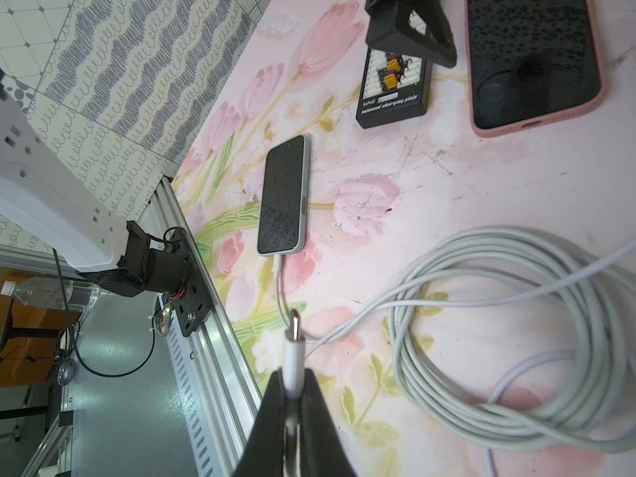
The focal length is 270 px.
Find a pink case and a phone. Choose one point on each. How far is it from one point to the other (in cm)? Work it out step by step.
Pink case: pixel (580, 110), depth ~ 18.2 cm
Phone: pixel (286, 169), depth ~ 35.7 cm
Gap in the image plane ~ 20.3 cm
Depth gap = 35.7 - 18.2 = 17.5 cm
Total distance = sqrt(gap in the image plane**2 + depth gap**2) = sqrt(20.3**2 + 17.5**2) = 26.8 cm
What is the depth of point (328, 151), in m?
0.33
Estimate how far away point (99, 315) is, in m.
0.68
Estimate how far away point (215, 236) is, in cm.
44.4
